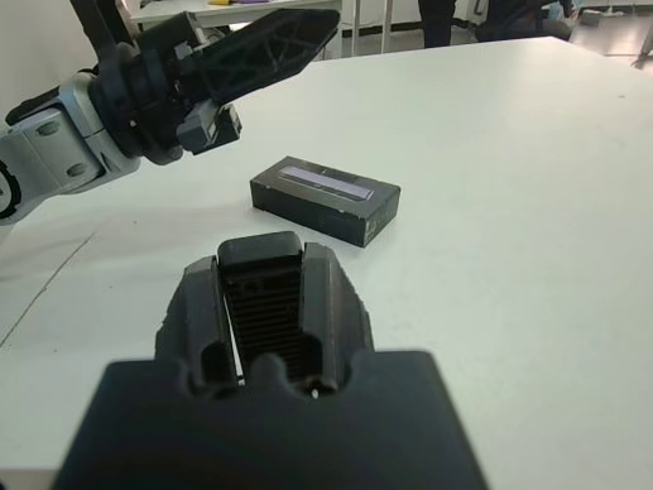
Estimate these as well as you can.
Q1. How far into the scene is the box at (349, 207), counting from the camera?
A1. 27.1 cm.

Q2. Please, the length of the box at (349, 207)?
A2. 11.8 cm.

